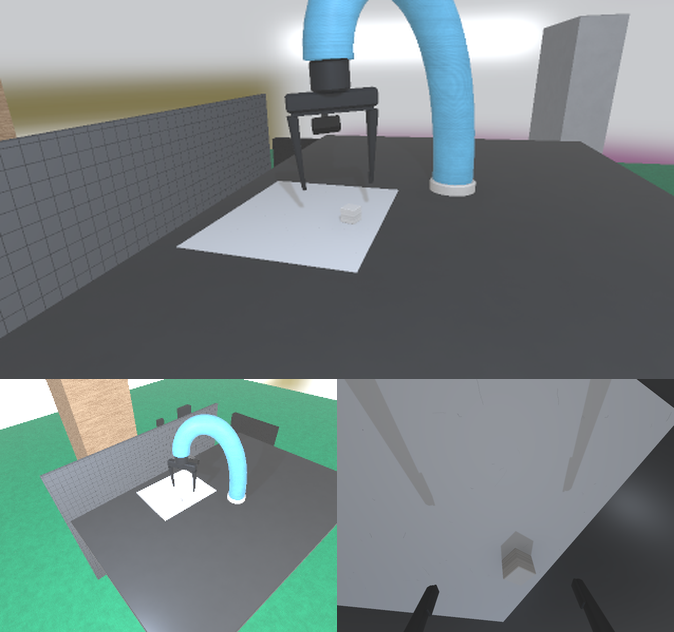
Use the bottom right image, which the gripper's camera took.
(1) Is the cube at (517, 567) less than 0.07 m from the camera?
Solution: No
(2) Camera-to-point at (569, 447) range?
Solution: 0.123 m
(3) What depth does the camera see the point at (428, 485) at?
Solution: 0.130 m
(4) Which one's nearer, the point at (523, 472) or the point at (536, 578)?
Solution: The point at (523, 472)
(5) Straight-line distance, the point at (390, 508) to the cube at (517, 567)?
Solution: 0.130 m
